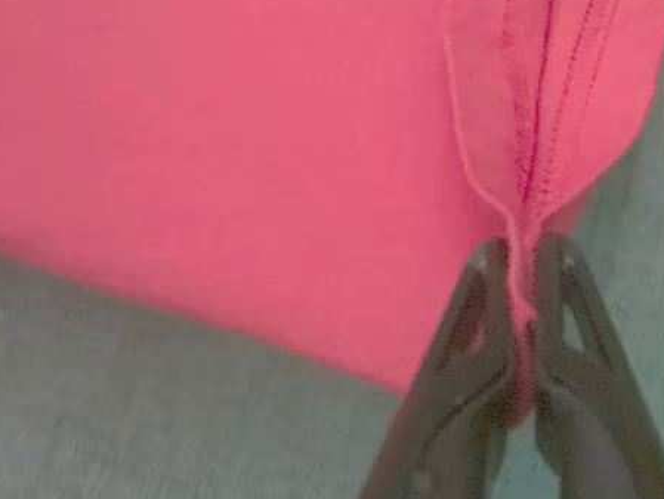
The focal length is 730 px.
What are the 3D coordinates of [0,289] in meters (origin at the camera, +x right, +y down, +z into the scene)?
(-0.074, 0.009, 0.191)

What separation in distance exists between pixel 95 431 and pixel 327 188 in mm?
74

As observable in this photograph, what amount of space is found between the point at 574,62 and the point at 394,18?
0.161 feet

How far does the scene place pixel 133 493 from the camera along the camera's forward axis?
0.565ft

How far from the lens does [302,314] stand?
0.153m

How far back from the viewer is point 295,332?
0.509ft

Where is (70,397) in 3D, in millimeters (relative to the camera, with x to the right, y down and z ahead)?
(-56, 32, 180)

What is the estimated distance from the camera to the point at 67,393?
0.181m

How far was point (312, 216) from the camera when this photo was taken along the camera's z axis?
155 millimetres

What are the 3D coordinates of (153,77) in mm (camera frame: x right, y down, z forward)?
(-39, -38, 174)

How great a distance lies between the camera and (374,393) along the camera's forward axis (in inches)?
6.47

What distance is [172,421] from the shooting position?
6.84 inches

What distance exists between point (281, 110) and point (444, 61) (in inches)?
1.46

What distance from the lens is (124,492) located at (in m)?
0.173

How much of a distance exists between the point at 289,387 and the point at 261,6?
8.8 cm

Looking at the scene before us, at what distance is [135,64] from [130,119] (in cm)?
1.4

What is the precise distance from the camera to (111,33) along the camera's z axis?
18.0cm
